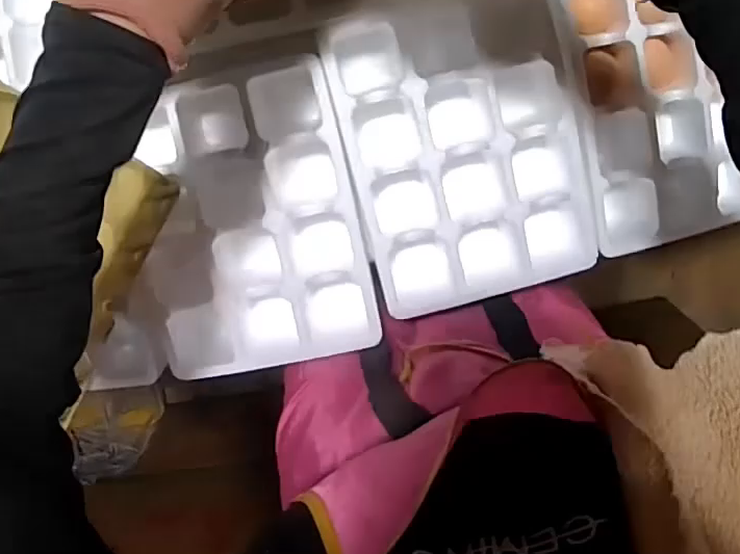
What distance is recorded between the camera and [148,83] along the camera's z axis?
247 mm

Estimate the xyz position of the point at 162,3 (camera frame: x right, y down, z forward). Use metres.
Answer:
(-0.085, -0.112, 0.236)

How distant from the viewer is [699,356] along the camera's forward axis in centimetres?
26.3

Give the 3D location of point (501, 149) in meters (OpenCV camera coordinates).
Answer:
(0.104, -0.098, 0.488)

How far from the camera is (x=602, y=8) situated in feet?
1.587

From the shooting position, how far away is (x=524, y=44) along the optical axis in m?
0.461

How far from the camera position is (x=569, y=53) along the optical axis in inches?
18.26

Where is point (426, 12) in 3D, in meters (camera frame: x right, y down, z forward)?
(0.045, -0.199, 0.454)

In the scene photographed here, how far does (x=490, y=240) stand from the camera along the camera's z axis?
57.6 cm

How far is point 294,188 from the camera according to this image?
0.558 metres

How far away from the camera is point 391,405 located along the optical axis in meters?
0.481

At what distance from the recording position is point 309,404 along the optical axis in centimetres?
56.6
